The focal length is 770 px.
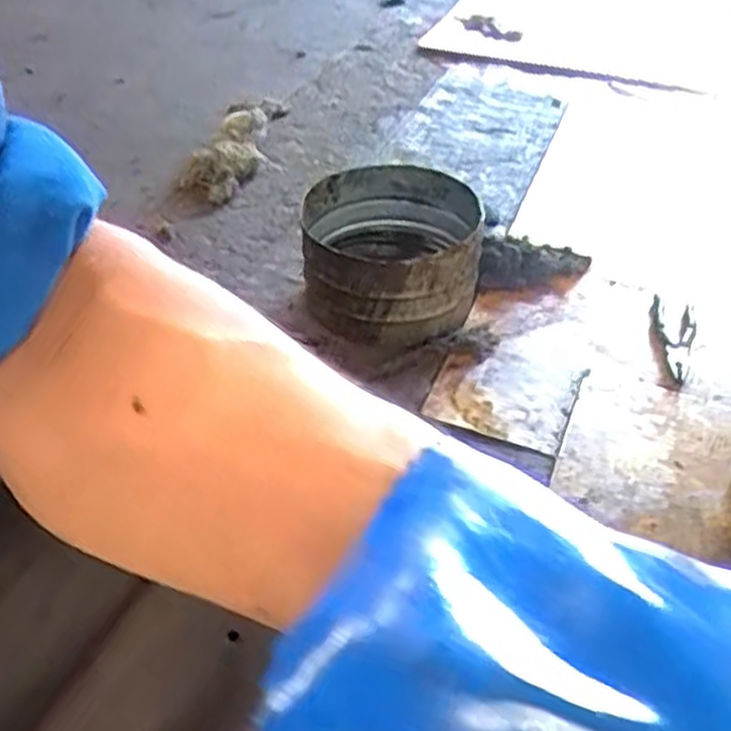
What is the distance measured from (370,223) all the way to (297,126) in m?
0.293

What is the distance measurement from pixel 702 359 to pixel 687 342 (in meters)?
0.029

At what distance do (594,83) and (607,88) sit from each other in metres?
0.020

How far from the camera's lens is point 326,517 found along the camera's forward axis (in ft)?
0.621

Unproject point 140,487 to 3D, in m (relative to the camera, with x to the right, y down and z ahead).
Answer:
(-0.064, 0.035, 0.219)

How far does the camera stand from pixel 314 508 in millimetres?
191

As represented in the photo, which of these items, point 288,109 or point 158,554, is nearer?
point 158,554

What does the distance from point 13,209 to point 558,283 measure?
2.752ft

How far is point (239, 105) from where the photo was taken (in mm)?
1244

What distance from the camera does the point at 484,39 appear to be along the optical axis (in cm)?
122.3

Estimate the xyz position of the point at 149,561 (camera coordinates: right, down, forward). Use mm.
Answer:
(-64, 58, 229)

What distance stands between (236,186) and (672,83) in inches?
24.47

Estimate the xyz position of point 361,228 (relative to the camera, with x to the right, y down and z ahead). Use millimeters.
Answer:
(-5, -192, 1069)

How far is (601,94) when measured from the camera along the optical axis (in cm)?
109.5

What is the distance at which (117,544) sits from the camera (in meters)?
0.234

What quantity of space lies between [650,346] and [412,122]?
1.608 feet

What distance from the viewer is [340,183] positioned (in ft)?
3.273

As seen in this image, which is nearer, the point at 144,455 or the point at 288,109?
the point at 144,455

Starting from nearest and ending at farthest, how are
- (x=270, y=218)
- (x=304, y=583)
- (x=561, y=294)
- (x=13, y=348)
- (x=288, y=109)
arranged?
(x=304, y=583) < (x=13, y=348) < (x=561, y=294) < (x=270, y=218) < (x=288, y=109)

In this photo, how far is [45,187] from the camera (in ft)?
0.816

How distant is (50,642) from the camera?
11.12 inches

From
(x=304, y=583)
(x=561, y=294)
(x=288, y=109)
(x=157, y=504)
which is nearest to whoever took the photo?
(x=304, y=583)

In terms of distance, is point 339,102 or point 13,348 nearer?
point 13,348
